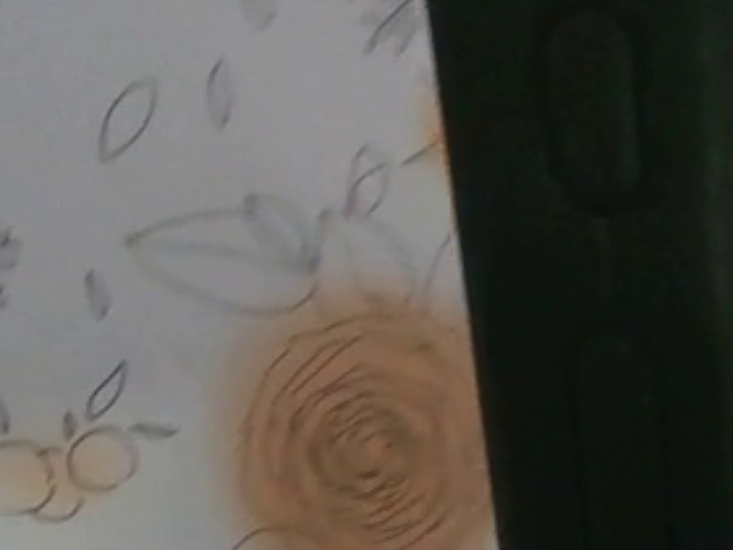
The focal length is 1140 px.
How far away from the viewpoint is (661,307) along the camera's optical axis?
48 millimetres

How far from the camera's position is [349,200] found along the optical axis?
0.175 metres

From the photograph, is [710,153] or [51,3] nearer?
[710,153]

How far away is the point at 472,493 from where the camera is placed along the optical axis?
0.172 metres

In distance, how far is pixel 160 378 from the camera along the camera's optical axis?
16.2 cm

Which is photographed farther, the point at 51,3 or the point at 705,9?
the point at 51,3

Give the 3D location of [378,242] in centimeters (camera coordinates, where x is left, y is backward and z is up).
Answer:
(-0.2, -17.5, 0.5)

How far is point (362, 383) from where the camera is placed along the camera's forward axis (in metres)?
0.170

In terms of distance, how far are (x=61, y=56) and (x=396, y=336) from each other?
2.34 inches

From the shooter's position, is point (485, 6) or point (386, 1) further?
point (386, 1)

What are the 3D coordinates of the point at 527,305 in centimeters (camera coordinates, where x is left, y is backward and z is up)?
(-0.7, -4.9, -0.1)

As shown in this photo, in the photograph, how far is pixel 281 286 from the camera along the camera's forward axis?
0.169 metres

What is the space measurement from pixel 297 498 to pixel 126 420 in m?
0.025

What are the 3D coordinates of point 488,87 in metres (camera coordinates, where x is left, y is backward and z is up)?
(-0.005, -0.046, 0.008)

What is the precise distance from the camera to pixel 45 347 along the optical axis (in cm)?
15.8

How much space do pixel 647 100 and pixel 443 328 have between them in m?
0.131

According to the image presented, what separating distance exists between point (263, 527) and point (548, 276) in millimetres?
121

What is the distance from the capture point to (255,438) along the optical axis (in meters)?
0.164

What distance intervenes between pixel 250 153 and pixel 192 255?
0.017 m

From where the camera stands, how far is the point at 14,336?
157 mm
